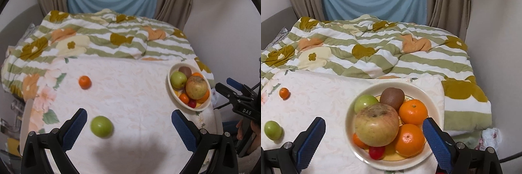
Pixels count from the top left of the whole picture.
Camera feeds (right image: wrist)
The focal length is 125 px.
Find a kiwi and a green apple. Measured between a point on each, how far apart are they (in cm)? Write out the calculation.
Kiwi: pixel (392, 96), depth ≈ 25.5 cm
Green apple: pixel (365, 101), depth ≈ 24.2 cm
Difference in the image plane ≈ 5.4 cm
Depth difference = 25.5 - 24.2 = 1.3 cm
Total distance = √(difference in the image plane² + depth difference²) = √(5.4² + 1.3²) = 5.6 cm
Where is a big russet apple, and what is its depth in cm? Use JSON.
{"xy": [377, 125], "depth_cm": 16.8}
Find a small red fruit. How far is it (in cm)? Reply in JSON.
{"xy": [377, 152], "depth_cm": 19.5}
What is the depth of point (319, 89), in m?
0.36
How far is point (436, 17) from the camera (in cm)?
100.5
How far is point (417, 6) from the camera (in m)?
1.13
